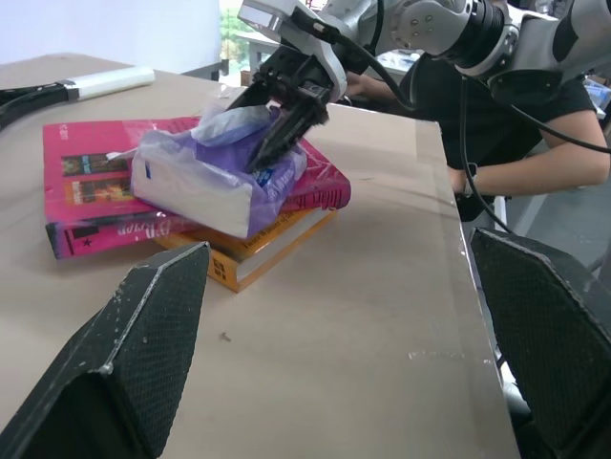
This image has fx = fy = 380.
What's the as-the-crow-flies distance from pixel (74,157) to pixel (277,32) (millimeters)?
~185 mm

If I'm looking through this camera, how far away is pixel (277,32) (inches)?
~11 in

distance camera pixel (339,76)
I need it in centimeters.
~29 cm

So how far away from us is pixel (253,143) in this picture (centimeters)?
~29 cm

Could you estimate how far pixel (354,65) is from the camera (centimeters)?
~31 cm

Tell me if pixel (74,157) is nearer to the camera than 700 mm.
yes

